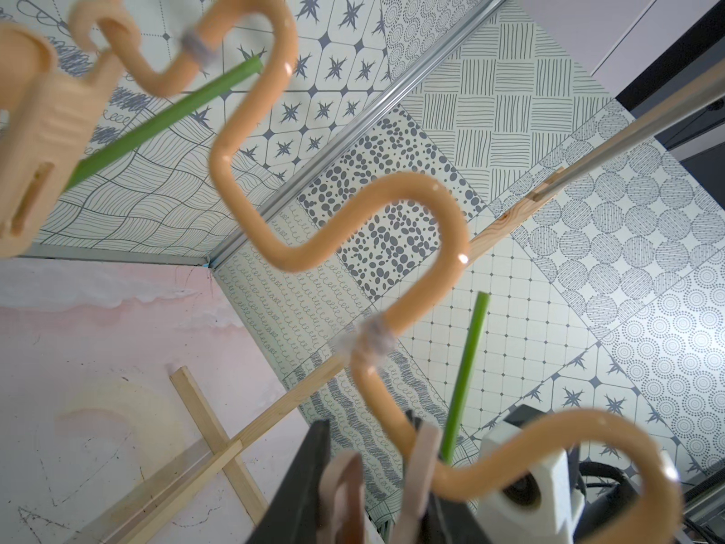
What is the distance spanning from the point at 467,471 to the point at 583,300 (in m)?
0.73

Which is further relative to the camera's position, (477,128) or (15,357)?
(477,128)

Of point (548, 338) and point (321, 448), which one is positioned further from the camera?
point (548, 338)

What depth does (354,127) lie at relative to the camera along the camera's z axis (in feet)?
2.41

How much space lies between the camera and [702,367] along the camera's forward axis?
61.0 centimetres

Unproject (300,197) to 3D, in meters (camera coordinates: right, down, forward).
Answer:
(-0.160, -0.180, 0.781)

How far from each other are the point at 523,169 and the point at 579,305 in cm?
30.2

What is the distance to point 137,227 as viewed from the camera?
54.5 cm

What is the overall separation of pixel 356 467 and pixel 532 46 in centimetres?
88.5

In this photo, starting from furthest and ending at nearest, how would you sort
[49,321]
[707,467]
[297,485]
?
[707,467] → [49,321] → [297,485]

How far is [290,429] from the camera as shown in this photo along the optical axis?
2.052 feet

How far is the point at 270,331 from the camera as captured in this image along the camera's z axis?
2.599 ft

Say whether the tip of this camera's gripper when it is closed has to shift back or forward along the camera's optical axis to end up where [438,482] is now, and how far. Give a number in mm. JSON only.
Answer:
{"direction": "back", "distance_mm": 27}

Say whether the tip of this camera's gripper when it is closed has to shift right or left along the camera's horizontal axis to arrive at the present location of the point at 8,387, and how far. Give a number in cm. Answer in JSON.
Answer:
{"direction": "left", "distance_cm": 35.3}

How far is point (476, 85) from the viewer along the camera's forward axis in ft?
2.29

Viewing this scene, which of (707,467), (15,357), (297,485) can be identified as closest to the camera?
(297,485)

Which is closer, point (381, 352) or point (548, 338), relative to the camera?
point (381, 352)

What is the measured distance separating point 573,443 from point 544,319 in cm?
68.9

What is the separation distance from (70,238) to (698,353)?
1.15 m

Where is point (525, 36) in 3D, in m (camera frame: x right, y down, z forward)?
(0.373, -0.504, 0.680)

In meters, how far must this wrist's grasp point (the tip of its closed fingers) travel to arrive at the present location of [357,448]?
0.74

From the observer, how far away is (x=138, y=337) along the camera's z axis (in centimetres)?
46.6

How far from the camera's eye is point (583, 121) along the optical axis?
2.133ft

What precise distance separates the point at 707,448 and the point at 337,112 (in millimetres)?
1001

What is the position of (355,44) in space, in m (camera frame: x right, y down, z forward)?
(-0.013, -0.381, 0.536)

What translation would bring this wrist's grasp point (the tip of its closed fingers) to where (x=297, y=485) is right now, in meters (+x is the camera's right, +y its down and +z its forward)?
(-0.016, -0.005, -0.030)

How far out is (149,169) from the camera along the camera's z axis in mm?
463
